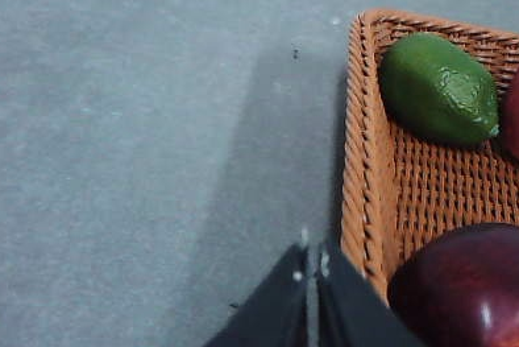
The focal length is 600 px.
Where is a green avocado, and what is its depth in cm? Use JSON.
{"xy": [437, 90], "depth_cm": 35.2}
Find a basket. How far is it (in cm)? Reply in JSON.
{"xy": [411, 189], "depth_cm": 33.3}
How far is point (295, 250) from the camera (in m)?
0.122
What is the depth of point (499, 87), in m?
0.416
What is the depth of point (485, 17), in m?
0.631
